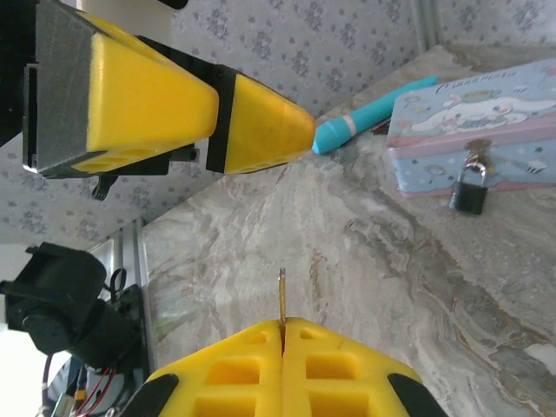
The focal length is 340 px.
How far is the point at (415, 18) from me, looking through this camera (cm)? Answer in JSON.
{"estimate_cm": 71.4}
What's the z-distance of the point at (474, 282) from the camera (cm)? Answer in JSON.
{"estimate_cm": 29.5}
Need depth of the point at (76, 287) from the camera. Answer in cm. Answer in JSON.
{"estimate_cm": 33.1}
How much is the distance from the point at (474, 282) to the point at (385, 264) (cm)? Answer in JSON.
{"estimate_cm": 8.3}
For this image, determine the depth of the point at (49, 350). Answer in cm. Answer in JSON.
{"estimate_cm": 33.6}
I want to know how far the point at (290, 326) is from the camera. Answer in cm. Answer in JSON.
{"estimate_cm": 8.5}
